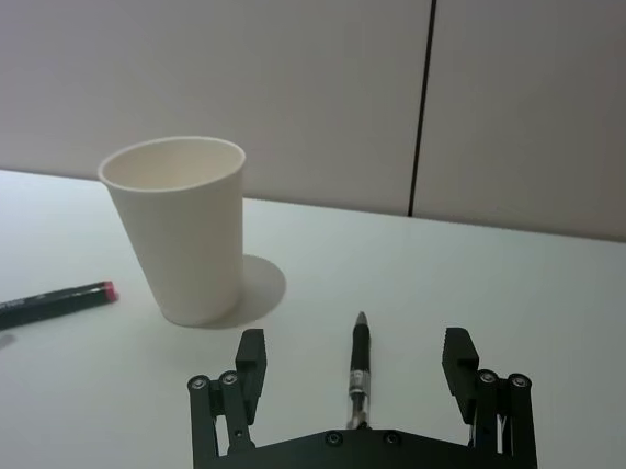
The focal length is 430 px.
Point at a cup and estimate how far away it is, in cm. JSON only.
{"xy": [166, 175], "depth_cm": 30.6}
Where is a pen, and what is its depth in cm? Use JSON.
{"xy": [359, 389], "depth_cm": 24.7}
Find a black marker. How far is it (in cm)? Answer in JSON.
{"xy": [16, 312], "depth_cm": 30.1}
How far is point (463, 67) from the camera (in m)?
0.361
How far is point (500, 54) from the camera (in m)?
0.349
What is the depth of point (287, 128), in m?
0.427
